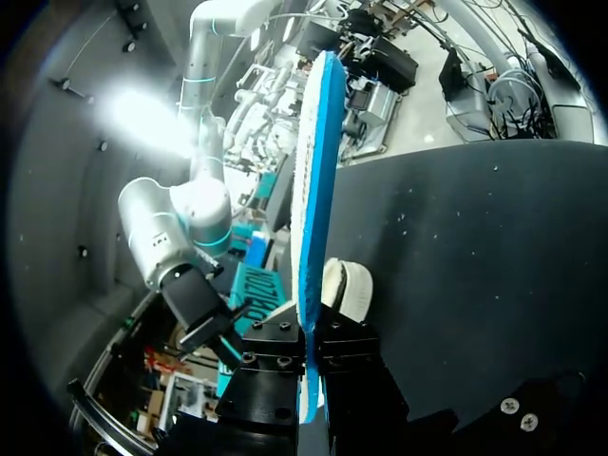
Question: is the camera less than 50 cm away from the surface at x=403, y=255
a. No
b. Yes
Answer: b

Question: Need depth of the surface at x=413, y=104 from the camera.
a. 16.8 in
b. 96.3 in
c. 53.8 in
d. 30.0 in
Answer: c

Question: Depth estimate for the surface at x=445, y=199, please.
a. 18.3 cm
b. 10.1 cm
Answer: a

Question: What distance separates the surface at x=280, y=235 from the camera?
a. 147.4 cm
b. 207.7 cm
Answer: a

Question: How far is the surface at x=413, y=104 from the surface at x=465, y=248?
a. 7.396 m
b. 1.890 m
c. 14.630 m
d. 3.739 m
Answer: b

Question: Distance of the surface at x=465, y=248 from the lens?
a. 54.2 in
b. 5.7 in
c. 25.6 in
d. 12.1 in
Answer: b

